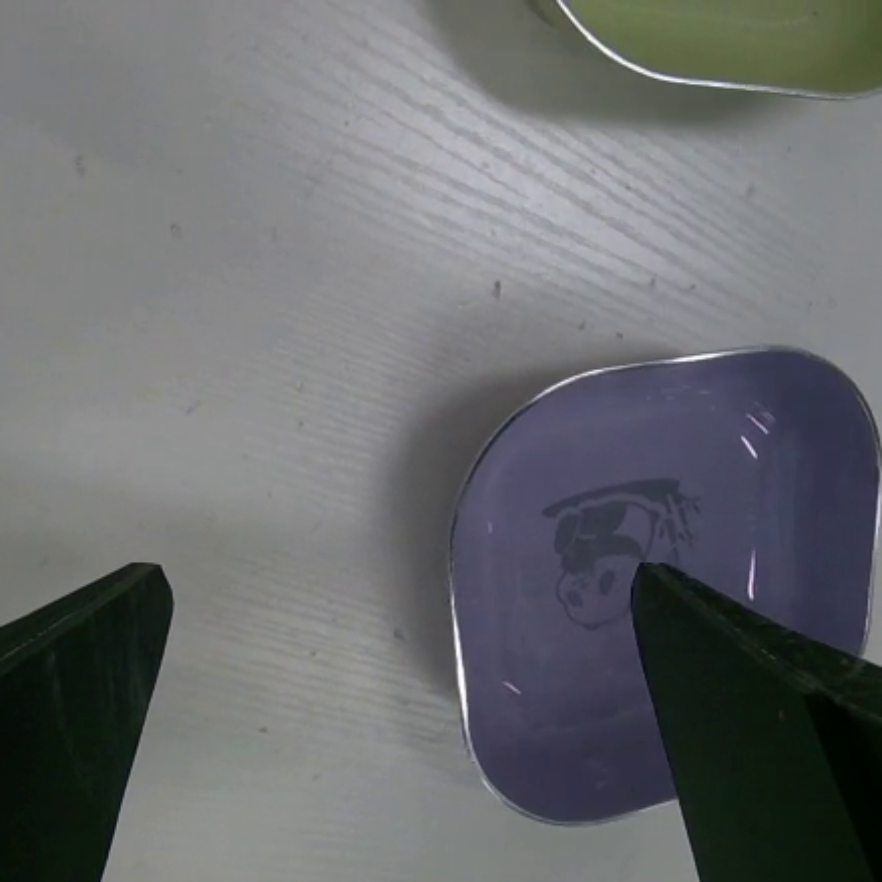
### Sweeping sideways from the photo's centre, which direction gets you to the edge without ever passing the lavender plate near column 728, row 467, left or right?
Left

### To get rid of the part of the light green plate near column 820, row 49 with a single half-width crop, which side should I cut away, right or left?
Right

